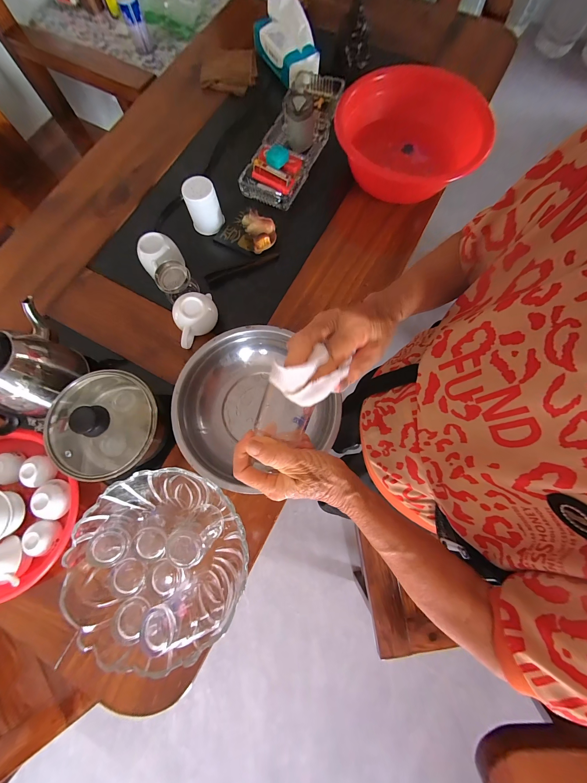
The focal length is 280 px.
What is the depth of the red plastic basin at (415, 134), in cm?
59.4
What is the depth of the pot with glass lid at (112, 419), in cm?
43.0
